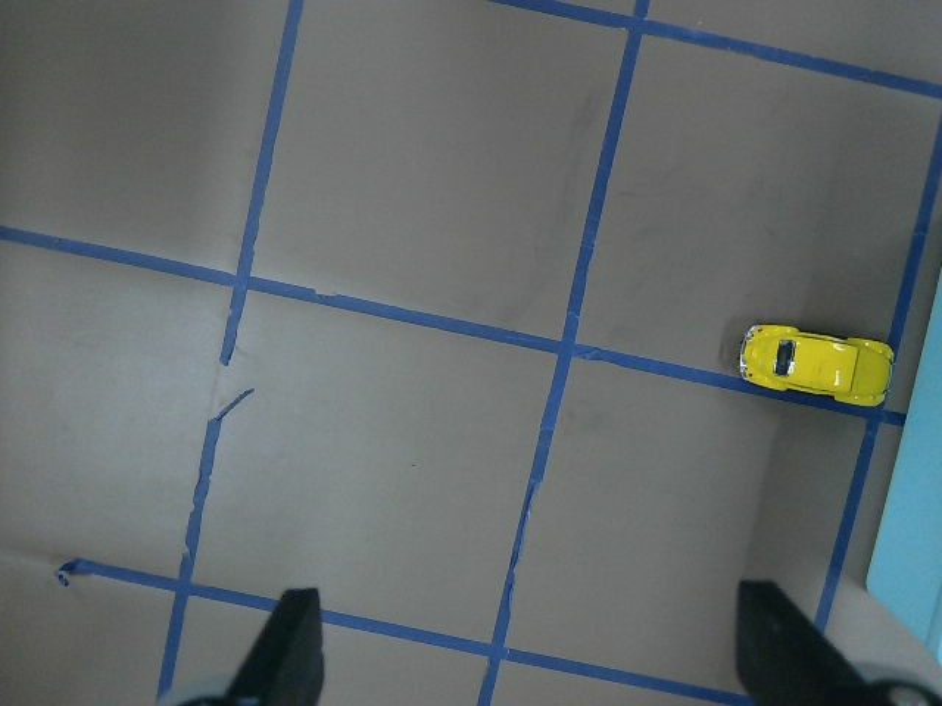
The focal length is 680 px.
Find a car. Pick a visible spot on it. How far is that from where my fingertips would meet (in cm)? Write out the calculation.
Where the fingertips would meet: at (526, 603), depth ≈ 16.0 cm
Car: at (783, 359), depth ≈ 48.1 cm
Forward = object depth - fingertip depth = 48.1 - 16.0 = 32.1 cm
Right of the fingertips ≈ 20.4 cm
Down from the fingertips ≈ -5.2 cm
Distance = √(forward² + right² + down²) = √(32.1² + 20.4² + (-5.2)²) = 38.4 cm
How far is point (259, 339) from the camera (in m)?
0.51
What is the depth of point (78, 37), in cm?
49.3
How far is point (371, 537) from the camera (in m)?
0.52
